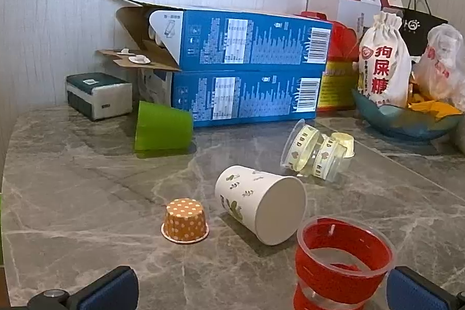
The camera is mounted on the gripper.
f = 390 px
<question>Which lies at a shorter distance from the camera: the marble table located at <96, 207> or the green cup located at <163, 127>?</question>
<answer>The marble table</answer>
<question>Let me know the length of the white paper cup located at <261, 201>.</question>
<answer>3.7 inches</answer>
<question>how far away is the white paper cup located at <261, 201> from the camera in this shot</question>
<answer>13.9 inches</answer>
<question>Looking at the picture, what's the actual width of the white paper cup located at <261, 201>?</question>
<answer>2.4 inches</answer>
